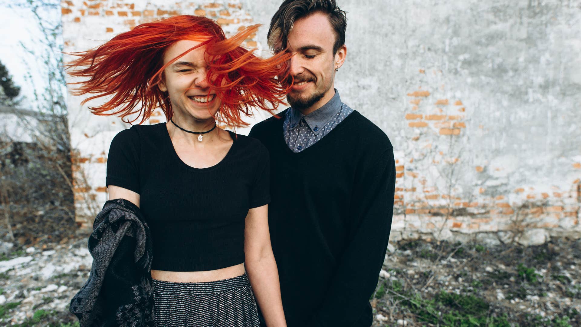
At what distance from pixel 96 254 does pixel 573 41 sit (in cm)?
541

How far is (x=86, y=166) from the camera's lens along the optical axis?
14.2 feet

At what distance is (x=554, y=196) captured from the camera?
445 centimetres

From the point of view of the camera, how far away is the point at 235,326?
4.75 ft

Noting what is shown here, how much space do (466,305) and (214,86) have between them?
10.3ft

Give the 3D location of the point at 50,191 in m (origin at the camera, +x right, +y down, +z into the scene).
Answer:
(-3.59, 0.42, 5.21)

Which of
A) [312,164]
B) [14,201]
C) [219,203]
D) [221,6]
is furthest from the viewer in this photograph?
[14,201]

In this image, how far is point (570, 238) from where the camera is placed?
452 cm

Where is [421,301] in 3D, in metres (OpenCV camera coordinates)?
(1.24, 1.31, 3.30)

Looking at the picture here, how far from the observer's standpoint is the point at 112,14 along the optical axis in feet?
13.5

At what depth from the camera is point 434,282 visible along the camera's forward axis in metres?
3.70

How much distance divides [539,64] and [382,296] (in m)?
3.41

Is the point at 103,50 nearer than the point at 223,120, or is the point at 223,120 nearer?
the point at 103,50

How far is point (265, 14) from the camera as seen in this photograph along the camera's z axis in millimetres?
4188

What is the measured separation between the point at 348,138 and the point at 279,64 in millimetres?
494

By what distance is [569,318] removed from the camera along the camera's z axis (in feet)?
10.3

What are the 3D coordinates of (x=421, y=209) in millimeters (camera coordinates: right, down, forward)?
(1688, 598, 4484)

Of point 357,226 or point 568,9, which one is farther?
point 568,9

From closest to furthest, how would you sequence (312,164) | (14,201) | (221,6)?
(312,164) → (221,6) → (14,201)

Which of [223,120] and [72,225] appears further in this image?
[72,225]

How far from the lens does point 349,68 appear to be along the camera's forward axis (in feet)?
14.1

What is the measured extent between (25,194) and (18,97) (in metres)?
11.8

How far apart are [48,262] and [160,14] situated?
3.18m
